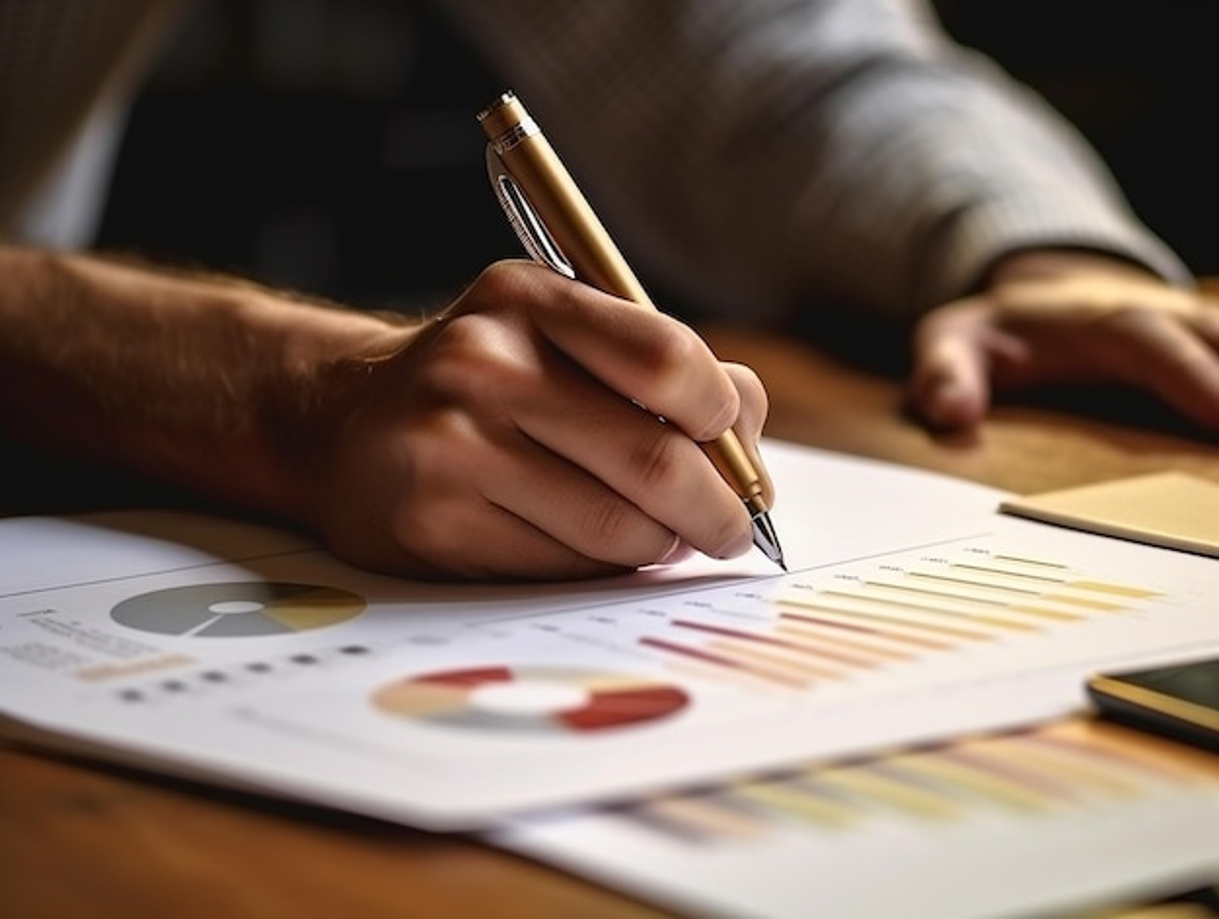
[request] What does the pen at <587, 259> measure across?
[reply] About 13 mm.
[request] From end to end, how long is the pen at <587, 259>?
[reply] About 132 mm.
